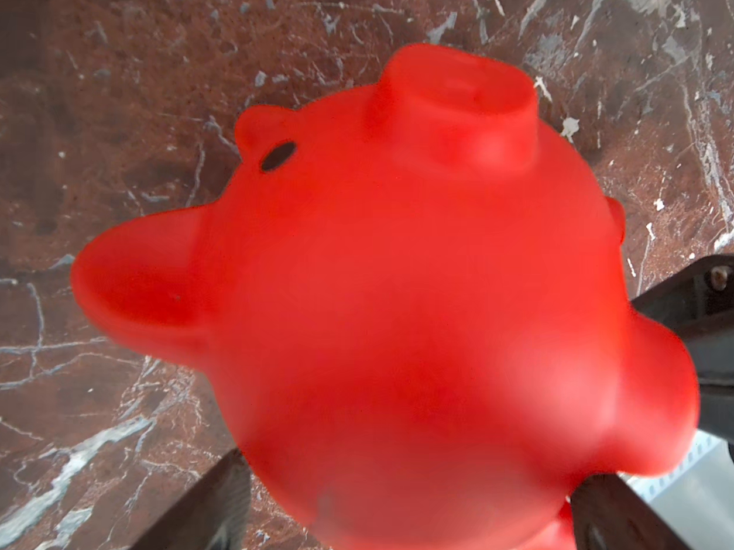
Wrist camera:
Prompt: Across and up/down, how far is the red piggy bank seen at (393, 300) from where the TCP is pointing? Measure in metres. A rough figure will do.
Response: 0.00 meters to the left; 0.05 meters up

